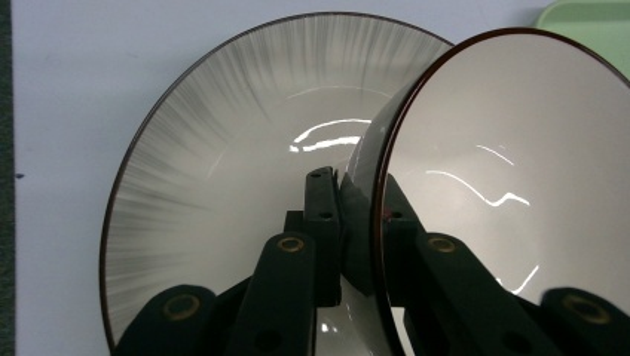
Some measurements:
**Estimate the extra distance from the camera to the spot at pixel 440,174 compared with the spot at pixel 474,97.**
~2.9 cm

**Estimate depth: the spot at pixel 427,117.**
~15.4 cm

**How much distance separates the camera from the spot at pixel 378,206?**
~7.9 cm

